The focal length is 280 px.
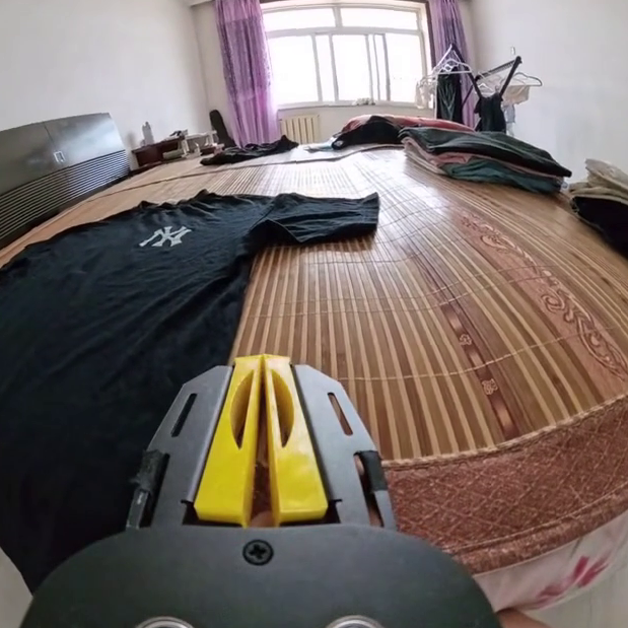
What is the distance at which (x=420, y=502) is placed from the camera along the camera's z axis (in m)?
0.132

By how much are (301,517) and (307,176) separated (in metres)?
0.905

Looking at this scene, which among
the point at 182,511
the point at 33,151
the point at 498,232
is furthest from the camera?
the point at 33,151

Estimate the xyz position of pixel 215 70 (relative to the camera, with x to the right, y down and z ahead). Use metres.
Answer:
(-1.372, -3.928, 3.431)

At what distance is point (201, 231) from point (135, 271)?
0.165 metres

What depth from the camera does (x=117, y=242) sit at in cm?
49.2

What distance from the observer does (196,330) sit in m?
0.264

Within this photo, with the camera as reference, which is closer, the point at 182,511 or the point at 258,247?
the point at 182,511

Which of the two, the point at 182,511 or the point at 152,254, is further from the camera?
the point at 152,254

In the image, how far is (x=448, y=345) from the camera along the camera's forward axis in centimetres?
23.2

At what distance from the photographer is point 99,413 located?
181mm

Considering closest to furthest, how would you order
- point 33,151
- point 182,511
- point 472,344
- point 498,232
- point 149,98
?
point 182,511, point 472,344, point 498,232, point 33,151, point 149,98

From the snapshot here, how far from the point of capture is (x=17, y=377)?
0.198m

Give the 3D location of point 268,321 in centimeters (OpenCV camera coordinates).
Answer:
(-4.4, 0.7, 27.6)

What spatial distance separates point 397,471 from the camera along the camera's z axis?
0.150 m

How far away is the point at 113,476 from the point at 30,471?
0.084m

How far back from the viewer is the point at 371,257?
373mm

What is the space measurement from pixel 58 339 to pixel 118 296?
10.0cm

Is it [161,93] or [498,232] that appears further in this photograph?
[161,93]

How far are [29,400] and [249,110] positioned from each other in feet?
16.330

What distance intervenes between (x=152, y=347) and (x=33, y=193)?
189.4 cm

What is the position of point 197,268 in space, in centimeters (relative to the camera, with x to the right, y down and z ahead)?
(-16.0, -6.5, 37.0)

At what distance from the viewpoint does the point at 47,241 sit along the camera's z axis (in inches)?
23.66
